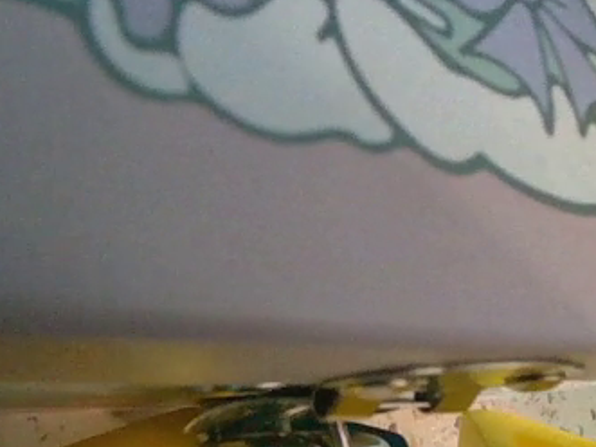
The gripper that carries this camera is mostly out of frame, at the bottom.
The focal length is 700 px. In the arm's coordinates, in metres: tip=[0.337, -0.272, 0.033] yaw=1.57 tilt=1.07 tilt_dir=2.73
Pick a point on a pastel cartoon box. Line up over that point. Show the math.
Pastel cartoon box: pixel (179, 71)
Where the gripper would land: (338, 446)
Offset right in the picture ≈ -0.048 m
Offset up in the picture ≈ 0.009 m
Picture right, in the arm's axes = (cos(yaw), sin(yaw)) = (cos(1.57), sin(1.57)) = (0.001, 1.000)
Picture up, in the arm's axes = (-sin(yaw), cos(yaw)) = (-1.000, 0.001)
Move = offset right · picture right + offset up · picture up = -0.048 · (0.001, 1.000) + 0.009 · (-1.000, 0.001) = (-0.009, -0.048) m
Goal = tip + move = (0.337, -0.272) + (-0.009, -0.048) = (0.328, -0.320) m
Distance to move = √((-0.009)² + (-0.048)²) = 0.049 m
Lined up before moving (within 0.02 m)? 0.049 ≥ 0.02, so no
